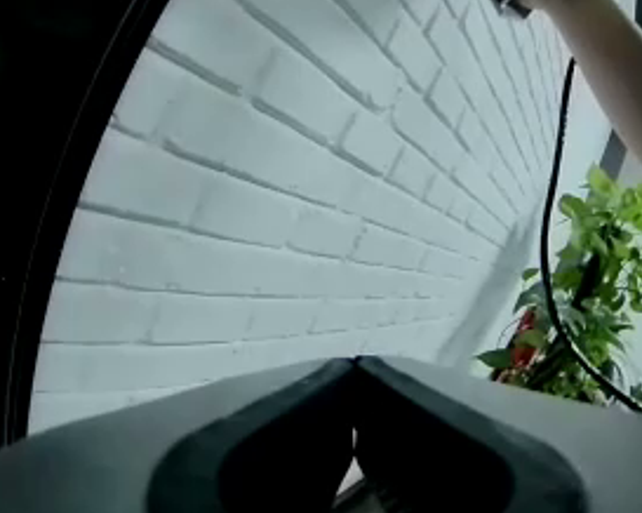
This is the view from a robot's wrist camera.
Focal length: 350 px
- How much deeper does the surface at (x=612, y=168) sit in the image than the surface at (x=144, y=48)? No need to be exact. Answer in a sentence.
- Behind the surface at (x=144, y=48), at a greater camera distance, sits the surface at (x=612, y=168), by 2427mm.
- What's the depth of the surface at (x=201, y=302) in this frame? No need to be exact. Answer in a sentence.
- The surface at (x=201, y=302) sits 366mm from the camera.
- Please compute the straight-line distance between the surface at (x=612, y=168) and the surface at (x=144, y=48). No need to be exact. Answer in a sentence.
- The surface at (x=612, y=168) and the surface at (x=144, y=48) sit about 3813mm from each other.
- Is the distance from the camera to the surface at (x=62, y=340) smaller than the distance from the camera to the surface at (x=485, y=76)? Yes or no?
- Yes.
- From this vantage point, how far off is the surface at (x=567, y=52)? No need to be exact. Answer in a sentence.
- The surface at (x=567, y=52) lies at roughly 834mm from the camera.
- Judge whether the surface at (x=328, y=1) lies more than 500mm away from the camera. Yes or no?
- No.
